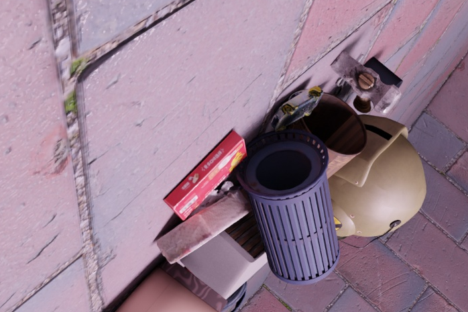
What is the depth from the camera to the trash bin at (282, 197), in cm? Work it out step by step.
Edges: (280, 130), (298, 284)
True size parallel to the image plane ≈ 24.9 cm
Size in pixels = √((298 - 280)² + (284 - 130)²) = 155 px
Focal length ≈ 620 px
Depth = focal length · true size / size in pixels = 620 · 24.9 / 155 = 99.6 cm
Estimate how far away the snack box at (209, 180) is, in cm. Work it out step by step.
Edges: (243, 139), (173, 210)
True size parallel to the image plane ≈ 14.0 cm
Size in pixels = √((243 - 173)² + (210 - 139)²) = 100 px
Depth = focal length · true size / size in pixels = 620 · 14.0 / 100 = 86.8 cm
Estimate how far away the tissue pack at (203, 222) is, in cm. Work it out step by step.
Edges: (162, 255), (246, 196)
True size parallel to the image plane ≈ 16.1 cm
Size in pixels = √((246 - 162)² + (255 - 196)²) = 103 px
Depth = focal length · true size / size in pixels = 620 · 16.1 / 103 = 96.9 cm
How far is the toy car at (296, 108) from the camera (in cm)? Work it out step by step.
Edges: (270, 121), (323, 92)
True size parallel to the image plane ≈ 9.2 cm
Size in pixels = √((323 - 270)² + (121 - 92)²) = 60 px
Depth = focal length · true size / size in pixels = 620 · 9.2 / 60 = 95.1 cm
